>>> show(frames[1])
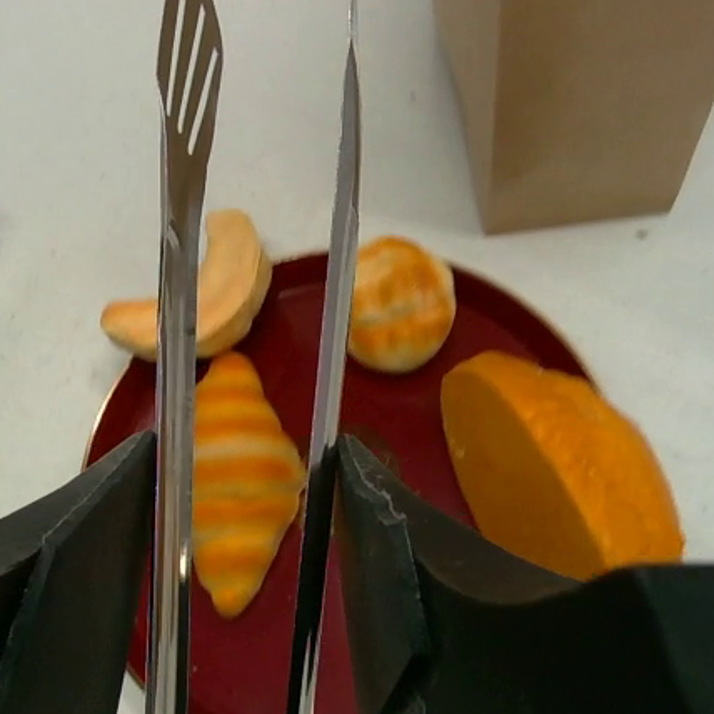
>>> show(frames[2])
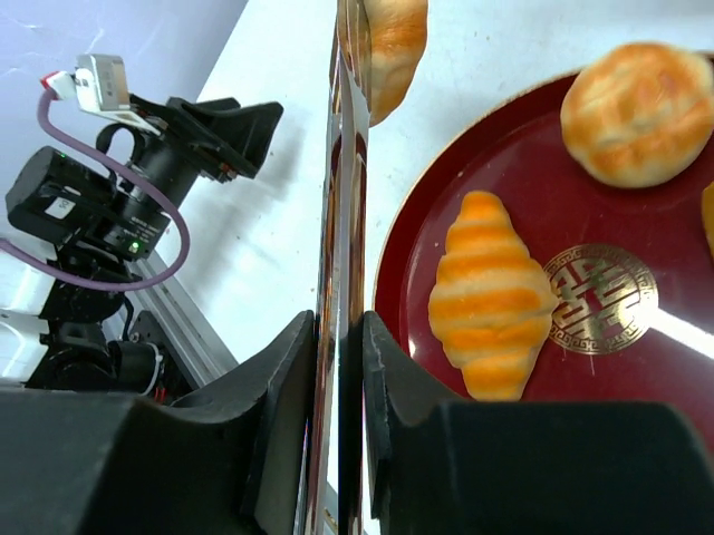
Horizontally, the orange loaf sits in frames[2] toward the right.
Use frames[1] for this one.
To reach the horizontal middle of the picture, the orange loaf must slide left.
